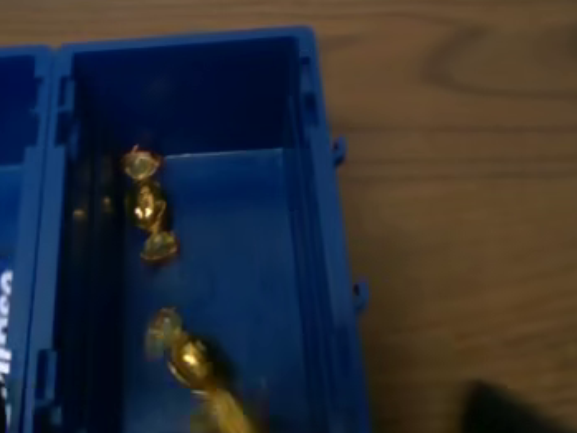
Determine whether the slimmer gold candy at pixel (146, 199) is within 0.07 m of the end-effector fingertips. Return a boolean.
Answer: false
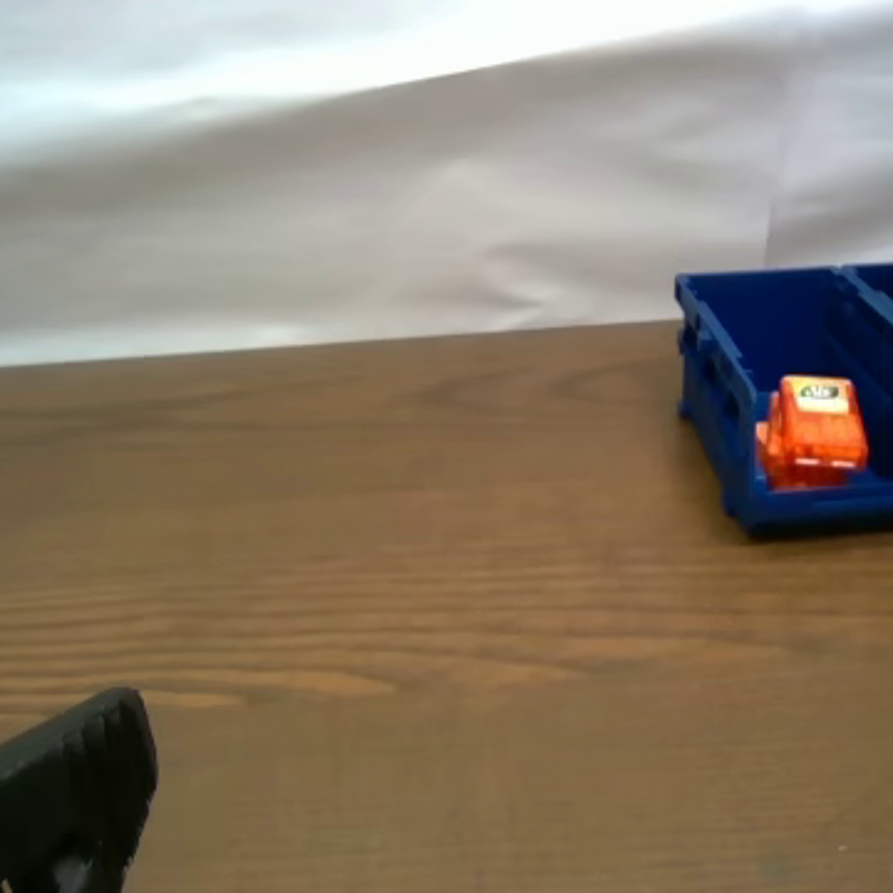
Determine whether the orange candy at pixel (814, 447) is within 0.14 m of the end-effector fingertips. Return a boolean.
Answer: false
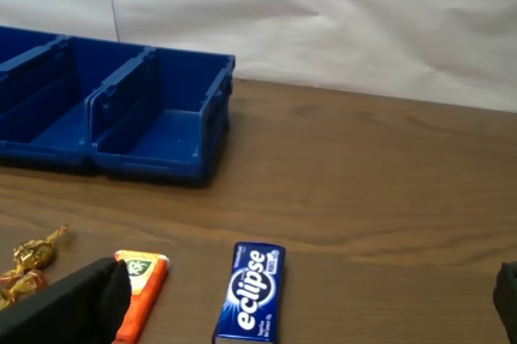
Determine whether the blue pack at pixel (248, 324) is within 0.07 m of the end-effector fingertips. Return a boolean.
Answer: false
